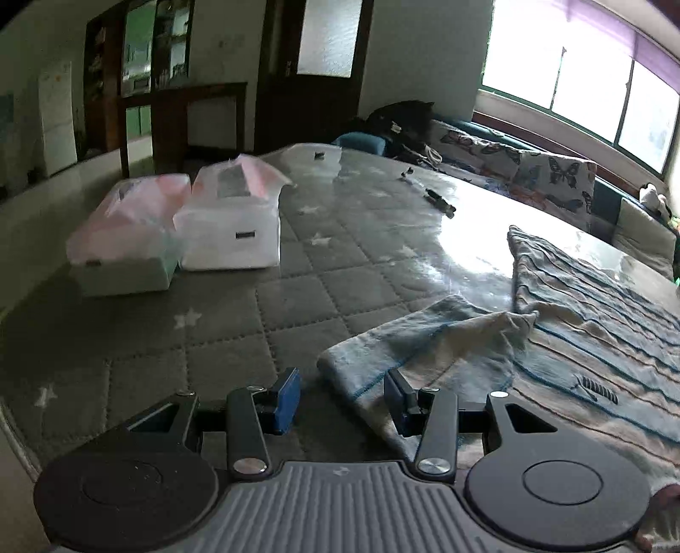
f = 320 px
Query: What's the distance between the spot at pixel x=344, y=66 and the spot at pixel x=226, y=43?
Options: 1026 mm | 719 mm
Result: 1026 mm
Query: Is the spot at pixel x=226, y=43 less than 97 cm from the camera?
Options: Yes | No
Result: No
